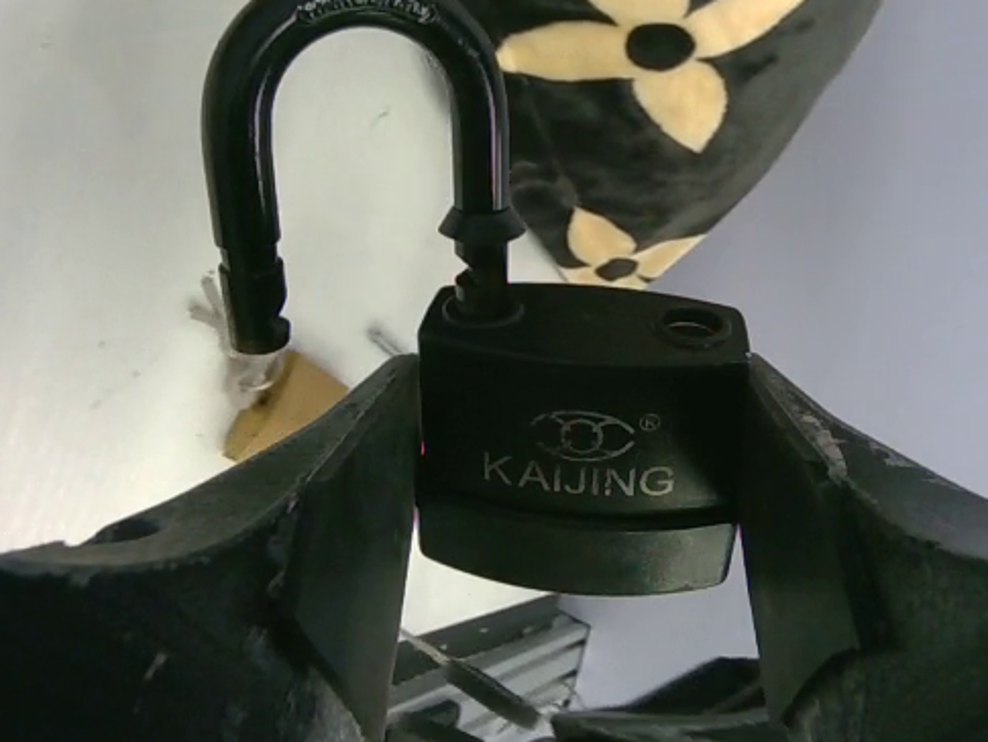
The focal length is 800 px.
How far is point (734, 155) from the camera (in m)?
0.48
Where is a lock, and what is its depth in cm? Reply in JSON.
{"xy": [583, 414], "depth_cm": 12.3}
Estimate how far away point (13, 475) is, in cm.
29.2
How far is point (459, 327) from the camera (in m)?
0.13
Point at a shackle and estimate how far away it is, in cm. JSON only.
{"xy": [320, 1], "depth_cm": 9.8}
